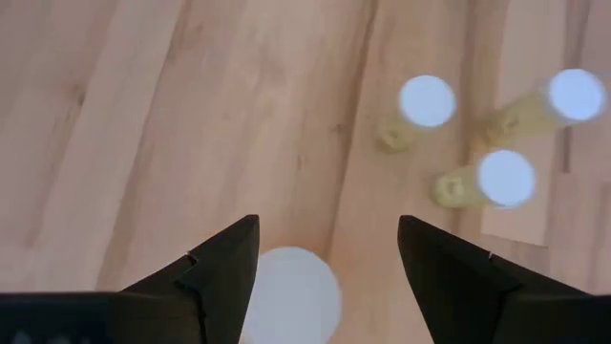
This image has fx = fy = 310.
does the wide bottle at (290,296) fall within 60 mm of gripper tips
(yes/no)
yes
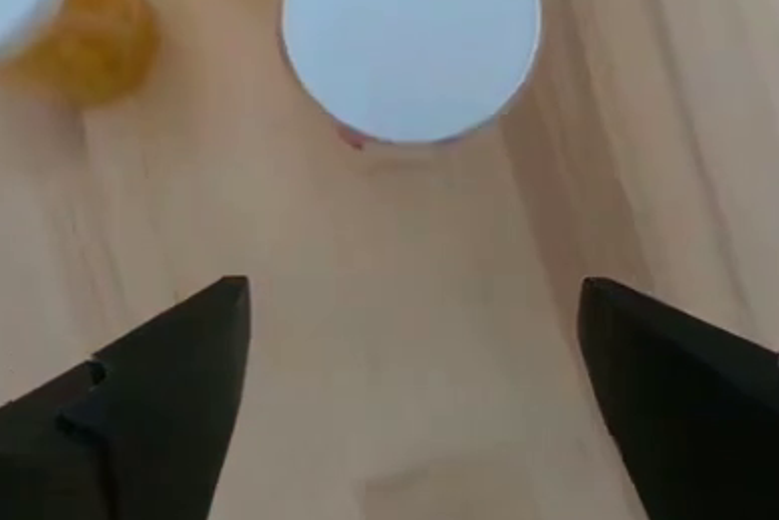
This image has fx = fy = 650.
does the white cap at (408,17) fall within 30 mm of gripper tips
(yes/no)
no
